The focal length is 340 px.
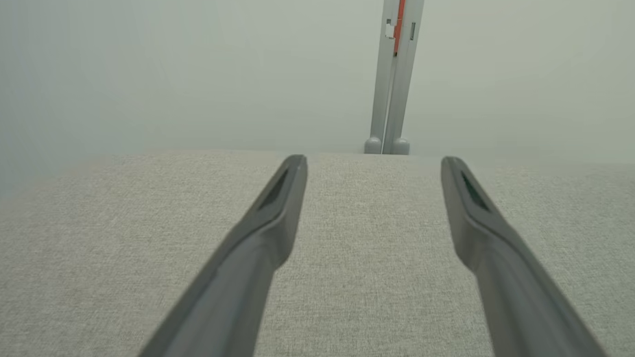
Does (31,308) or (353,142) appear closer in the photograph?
(31,308)

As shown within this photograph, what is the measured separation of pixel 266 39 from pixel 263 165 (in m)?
0.35

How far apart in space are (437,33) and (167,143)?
0.63m

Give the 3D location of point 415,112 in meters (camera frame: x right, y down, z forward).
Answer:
(0.225, -0.153, 0.737)

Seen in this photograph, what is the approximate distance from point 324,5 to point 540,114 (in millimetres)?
568

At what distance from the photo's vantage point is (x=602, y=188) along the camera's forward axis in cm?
37.3

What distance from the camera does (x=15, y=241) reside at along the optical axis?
0.31 m

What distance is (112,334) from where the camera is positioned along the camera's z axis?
234 millimetres

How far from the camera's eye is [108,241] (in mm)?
303

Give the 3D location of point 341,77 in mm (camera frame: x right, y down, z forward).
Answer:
(52, -218, 694)

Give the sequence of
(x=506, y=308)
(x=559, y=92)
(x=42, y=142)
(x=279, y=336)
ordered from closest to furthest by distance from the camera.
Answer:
(x=506, y=308)
(x=279, y=336)
(x=559, y=92)
(x=42, y=142)

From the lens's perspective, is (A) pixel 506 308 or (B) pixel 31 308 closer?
(A) pixel 506 308

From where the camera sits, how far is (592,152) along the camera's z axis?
2.582 feet

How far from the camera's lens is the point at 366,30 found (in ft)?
2.10

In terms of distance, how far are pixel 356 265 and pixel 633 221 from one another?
1.011 ft

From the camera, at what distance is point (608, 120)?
0.74 metres

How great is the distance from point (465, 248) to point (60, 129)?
896 mm

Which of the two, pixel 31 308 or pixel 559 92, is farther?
pixel 559 92

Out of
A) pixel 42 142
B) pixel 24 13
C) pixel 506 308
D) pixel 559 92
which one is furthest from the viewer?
pixel 42 142

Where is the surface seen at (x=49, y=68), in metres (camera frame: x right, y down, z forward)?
(-0.522, -0.215, 0.686)

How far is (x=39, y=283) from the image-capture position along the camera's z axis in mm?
270

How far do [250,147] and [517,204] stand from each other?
58.4cm

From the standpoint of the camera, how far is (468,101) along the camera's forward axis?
71.5 centimetres
